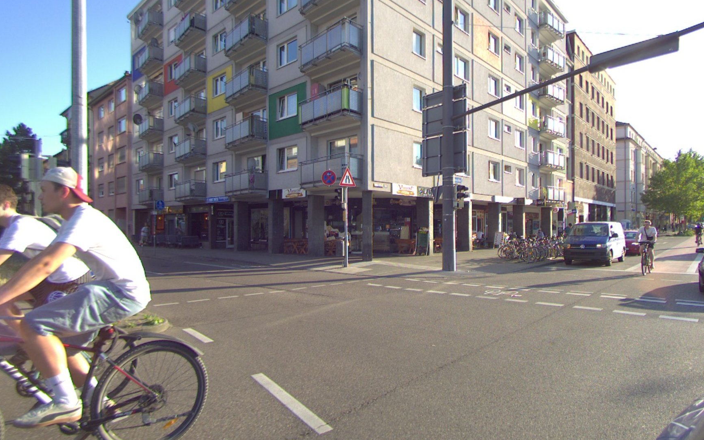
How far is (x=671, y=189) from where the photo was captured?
195ft

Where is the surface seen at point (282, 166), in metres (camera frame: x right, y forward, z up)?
(-3.83, 22.44, 2.87)

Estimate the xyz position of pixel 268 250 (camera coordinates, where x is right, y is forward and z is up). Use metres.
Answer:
(-4.79, 23.30, -1.66)

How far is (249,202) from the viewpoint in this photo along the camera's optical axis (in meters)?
28.7

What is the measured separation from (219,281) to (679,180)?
71.7 m

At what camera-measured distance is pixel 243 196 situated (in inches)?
982

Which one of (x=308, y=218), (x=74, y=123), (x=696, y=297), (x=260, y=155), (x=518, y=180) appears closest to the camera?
(x=696, y=297)

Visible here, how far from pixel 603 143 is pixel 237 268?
49584mm

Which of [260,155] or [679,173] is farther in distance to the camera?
[679,173]

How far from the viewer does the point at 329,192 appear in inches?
782

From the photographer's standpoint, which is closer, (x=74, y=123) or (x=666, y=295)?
(x=666, y=295)

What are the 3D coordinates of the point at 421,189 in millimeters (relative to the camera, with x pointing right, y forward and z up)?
(3567, 20738, 1484)

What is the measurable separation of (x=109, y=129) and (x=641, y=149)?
261ft

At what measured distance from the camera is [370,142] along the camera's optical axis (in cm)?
1799

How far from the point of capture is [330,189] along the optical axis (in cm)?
1960

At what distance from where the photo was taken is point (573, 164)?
133 ft

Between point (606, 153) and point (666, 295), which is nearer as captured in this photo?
point (666, 295)

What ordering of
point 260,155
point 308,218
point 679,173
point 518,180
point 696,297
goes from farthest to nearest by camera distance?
point 679,173 → point 518,180 → point 260,155 → point 308,218 → point 696,297

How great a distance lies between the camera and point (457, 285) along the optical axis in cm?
1106

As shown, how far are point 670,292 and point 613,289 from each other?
1126 mm

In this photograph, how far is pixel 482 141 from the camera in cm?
2571

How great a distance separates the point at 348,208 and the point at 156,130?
783 inches

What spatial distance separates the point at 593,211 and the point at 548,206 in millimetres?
15318
